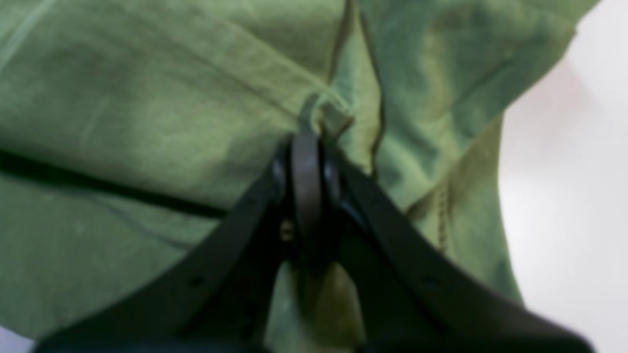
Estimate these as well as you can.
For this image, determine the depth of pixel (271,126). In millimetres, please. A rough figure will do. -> 113 millimetres.
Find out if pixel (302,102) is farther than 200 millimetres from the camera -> Nope.
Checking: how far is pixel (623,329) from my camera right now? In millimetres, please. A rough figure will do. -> 124 millimetres.
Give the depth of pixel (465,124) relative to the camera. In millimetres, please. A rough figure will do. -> 114 millimetres.
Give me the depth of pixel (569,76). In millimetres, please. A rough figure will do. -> 127 millimetres.
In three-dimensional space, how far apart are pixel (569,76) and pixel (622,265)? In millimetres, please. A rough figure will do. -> 85 millimetres.
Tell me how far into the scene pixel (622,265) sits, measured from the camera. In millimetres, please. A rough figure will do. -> 125 millimetres.
